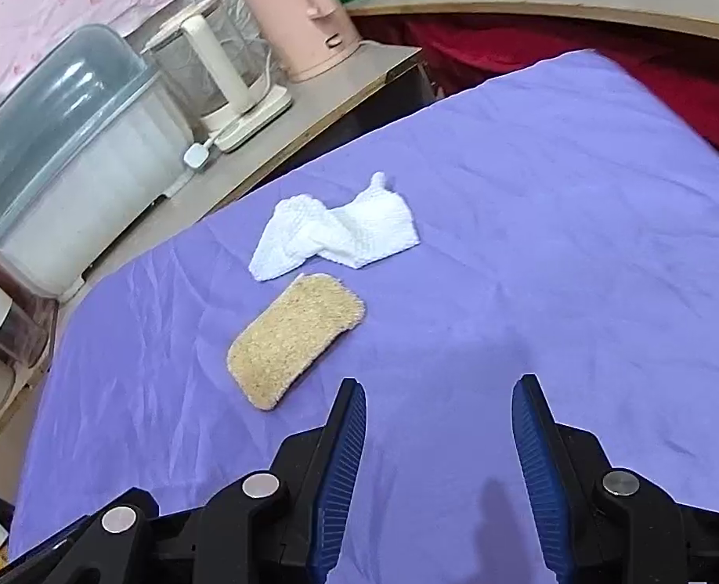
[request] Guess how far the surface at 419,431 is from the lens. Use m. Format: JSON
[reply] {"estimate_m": 0.231}
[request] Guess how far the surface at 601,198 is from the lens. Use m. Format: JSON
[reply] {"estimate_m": 0.264}
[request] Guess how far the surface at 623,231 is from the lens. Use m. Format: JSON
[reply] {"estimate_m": 0.241}
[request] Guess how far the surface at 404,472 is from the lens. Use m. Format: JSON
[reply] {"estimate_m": 0.220}
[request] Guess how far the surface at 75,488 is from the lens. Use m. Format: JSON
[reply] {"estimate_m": 0.339}
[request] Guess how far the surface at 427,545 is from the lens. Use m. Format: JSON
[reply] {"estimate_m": 0.192}
